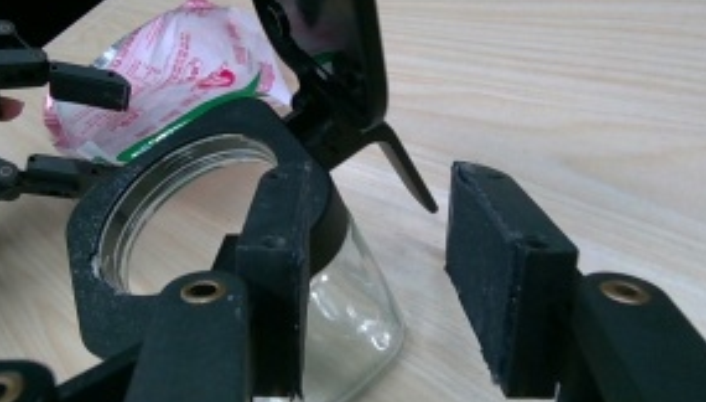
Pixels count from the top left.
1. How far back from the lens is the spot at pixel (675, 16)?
~253 millimeters
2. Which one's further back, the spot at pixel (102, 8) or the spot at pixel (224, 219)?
the spot at pixel (102, 8)
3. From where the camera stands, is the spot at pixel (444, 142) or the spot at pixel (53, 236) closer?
the spot at pixel (444, 142)
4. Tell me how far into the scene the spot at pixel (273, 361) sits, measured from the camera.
~77 millimeters
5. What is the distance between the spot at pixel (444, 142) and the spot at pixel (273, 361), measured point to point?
~186 millimeters
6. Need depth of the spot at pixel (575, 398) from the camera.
~74 millimeters
